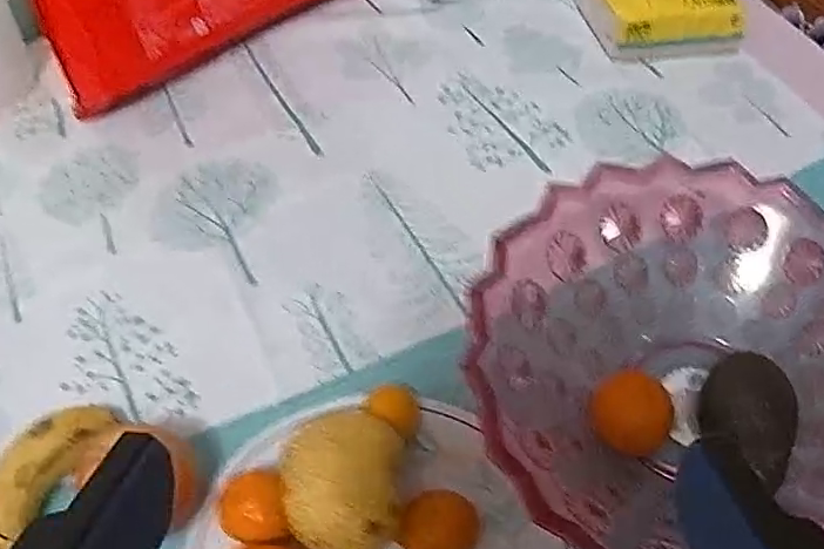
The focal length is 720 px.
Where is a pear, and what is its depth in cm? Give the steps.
Position in the image: (345, 485)
Edge pixels: (278, 475), (399, 491)
Size in the image = √((399 - 278)² + (491 - 475)²) = 122 px
Real size ≈ 5.6 cm
Depth = focal length × real size / size in the image = 720 × 5.6 / 122 = 33.0 cm
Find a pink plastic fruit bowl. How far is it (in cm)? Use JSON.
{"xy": [772, 289], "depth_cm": 41.2}
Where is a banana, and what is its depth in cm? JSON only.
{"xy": [34, 473], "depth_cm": 34.6}
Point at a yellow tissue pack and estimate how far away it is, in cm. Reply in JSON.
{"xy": [662, 4], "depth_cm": 57.5}
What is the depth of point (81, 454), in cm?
36.5
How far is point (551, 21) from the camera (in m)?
0.644
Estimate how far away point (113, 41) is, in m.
0.536
